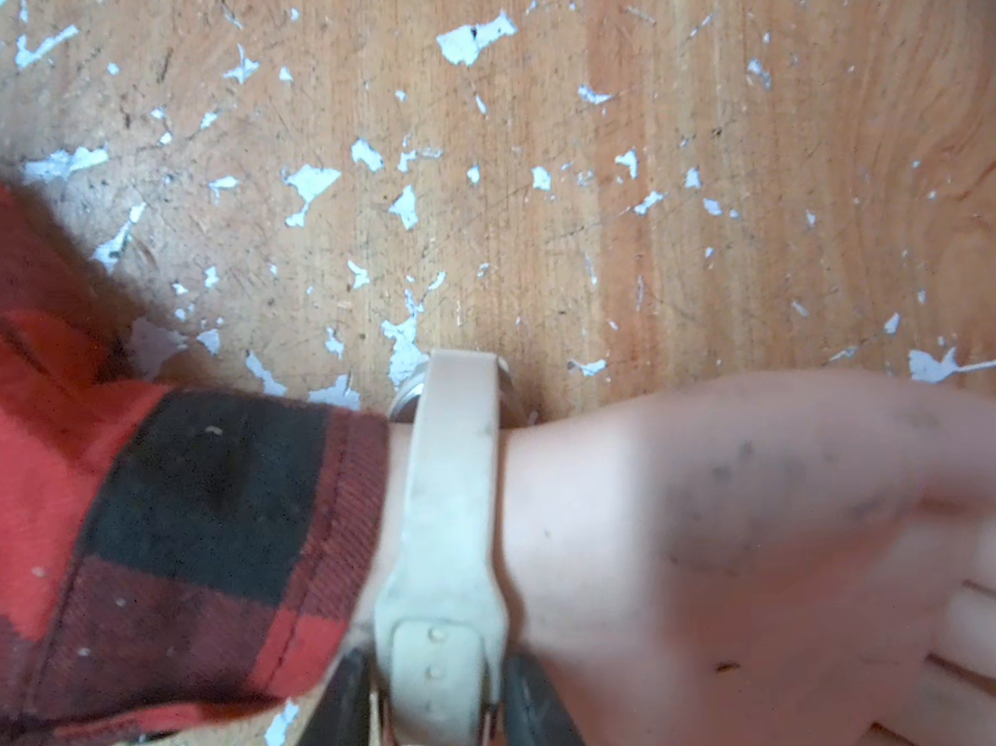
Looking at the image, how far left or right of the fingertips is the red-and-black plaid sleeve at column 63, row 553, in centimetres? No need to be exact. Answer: left 6
